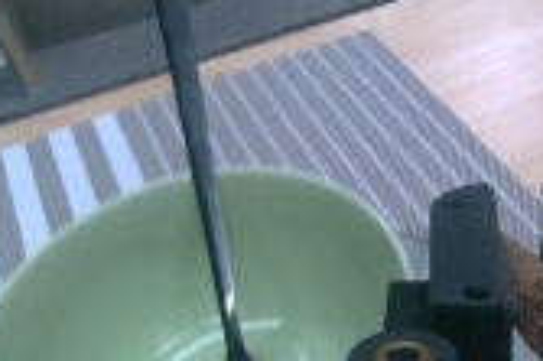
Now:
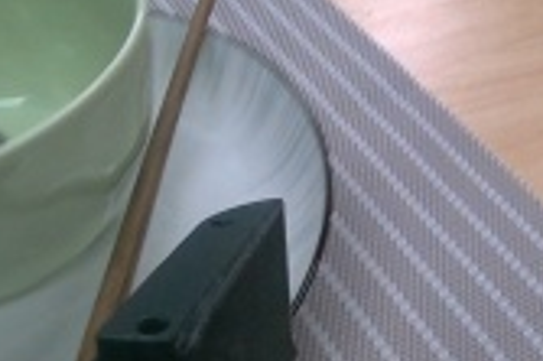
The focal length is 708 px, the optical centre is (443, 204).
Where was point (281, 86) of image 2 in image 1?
hidden
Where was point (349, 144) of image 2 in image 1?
out of view
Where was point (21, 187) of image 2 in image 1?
out of view
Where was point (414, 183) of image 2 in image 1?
out of view
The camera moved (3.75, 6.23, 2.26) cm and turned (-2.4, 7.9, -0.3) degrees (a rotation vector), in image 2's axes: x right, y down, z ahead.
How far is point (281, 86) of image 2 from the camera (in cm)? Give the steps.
In image 1: hidden, so can't triangulate
Depth: about 22.2 cm
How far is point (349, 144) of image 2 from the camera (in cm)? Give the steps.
In image 1: out of view, so can't triangulate
Depth: about 25.3 cm
